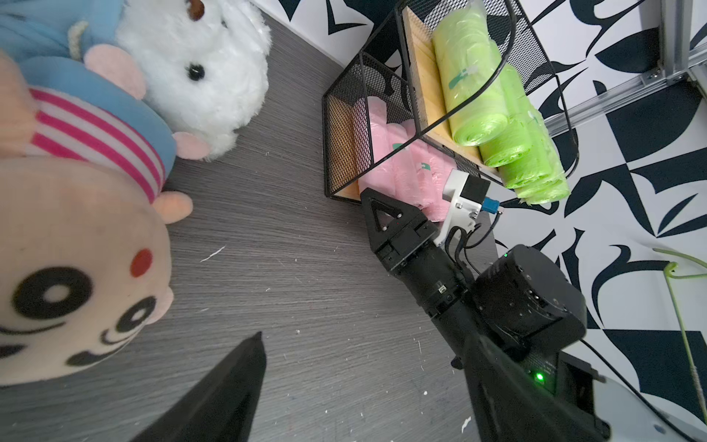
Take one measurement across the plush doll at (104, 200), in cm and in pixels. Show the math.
Physical span ≈ 17.3 cm
Endpoints: (104, 44), (104, 358)
Apparent span = 358 − 44 = 314 px
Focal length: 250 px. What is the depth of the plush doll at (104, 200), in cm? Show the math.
Depth = focal length × physical span ÷ apparent span = 250 × 17.3 ÷ 314 = 13.8 cm
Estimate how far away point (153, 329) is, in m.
0.191
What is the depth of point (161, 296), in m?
0.161
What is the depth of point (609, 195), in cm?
58.5
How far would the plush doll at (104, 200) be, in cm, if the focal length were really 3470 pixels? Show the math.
Depth = focal length × physical span ÷ apparent span = 3470 × 17.3 ÷ 314 = 191.2 cm
